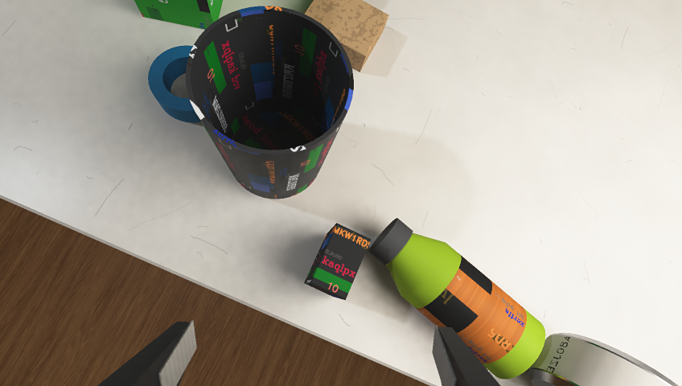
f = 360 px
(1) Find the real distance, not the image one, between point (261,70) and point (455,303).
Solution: Approx. 7 inches
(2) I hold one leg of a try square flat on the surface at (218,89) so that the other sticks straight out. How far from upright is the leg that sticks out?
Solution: Approx. 88°
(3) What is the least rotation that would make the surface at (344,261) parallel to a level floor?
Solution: Approx. 0°
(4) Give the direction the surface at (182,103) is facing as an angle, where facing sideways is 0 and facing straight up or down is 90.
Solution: Approx. 90°
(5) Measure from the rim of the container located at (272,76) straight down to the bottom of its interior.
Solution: Approx. 4 inches
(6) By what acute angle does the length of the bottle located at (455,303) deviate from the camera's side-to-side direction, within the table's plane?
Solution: Approx. 39°
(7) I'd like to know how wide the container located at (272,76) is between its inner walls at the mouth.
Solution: Approx. 3 inches
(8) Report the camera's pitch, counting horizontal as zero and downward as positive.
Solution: Approx. 74°
